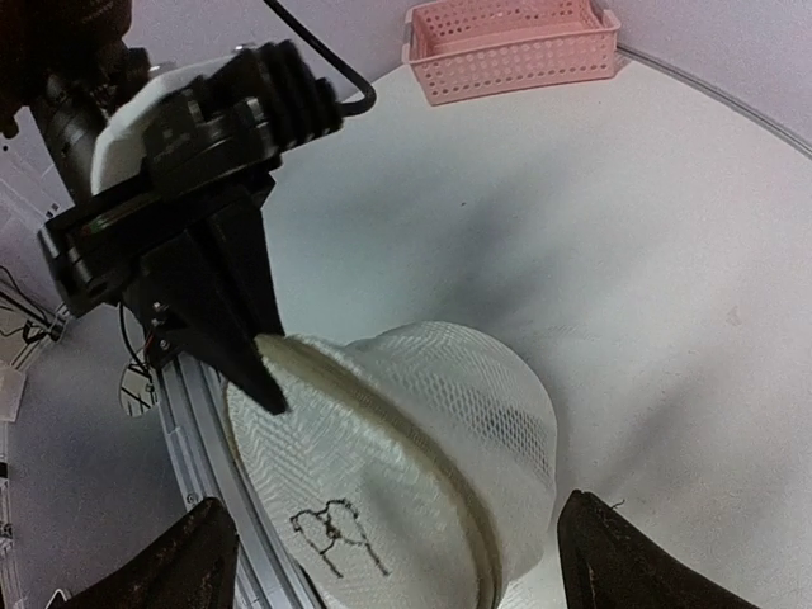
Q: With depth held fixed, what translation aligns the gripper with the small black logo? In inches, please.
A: Adjust 1.2 in left and 2.7 in down.
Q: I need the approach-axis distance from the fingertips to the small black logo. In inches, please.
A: 1.8 in or so.
